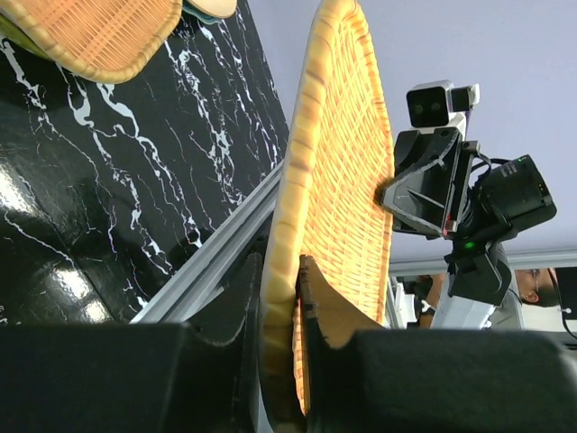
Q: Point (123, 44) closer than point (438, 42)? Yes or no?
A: Yes
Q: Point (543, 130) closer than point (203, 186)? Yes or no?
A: No
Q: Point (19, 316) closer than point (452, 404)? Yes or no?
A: No
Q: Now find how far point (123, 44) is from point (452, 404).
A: Around 358 mm
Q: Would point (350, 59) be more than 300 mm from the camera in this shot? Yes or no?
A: No
